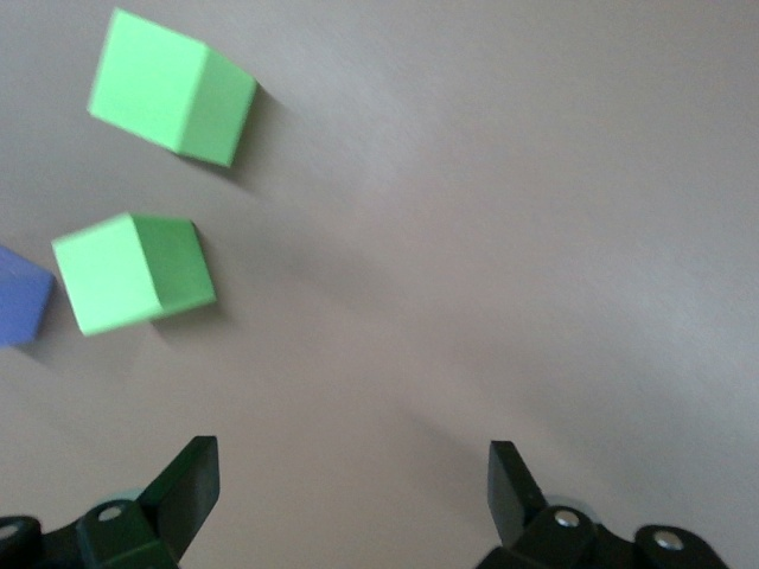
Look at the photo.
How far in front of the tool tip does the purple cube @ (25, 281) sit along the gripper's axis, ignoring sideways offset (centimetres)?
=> 17.9 cm.
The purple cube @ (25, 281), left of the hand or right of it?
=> Left.
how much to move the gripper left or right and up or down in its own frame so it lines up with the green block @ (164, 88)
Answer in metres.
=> Left 0.112 m and up 0.166 m.
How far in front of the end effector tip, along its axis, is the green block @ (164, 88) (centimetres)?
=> 10.5 cm.
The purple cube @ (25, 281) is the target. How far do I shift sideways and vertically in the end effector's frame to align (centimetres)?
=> Left 25.6 cm and up 5.3 cm.
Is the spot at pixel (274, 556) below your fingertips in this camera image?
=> Yes.
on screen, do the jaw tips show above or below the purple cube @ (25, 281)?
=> Below.
